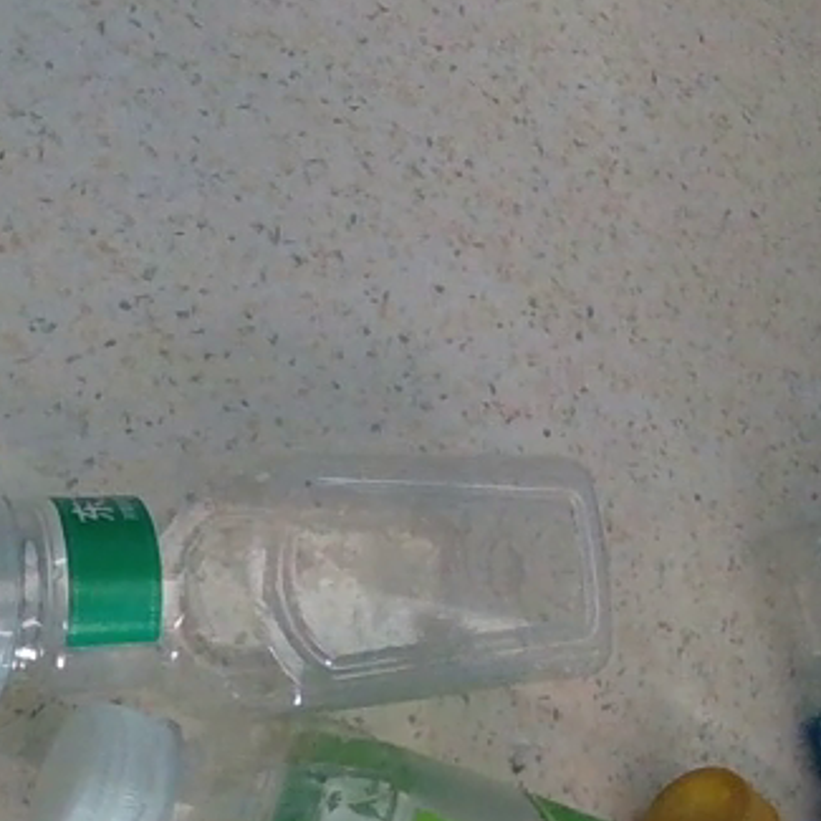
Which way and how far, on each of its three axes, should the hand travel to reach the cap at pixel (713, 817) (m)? 0.103 right / 0.170 down / 0.137 forward
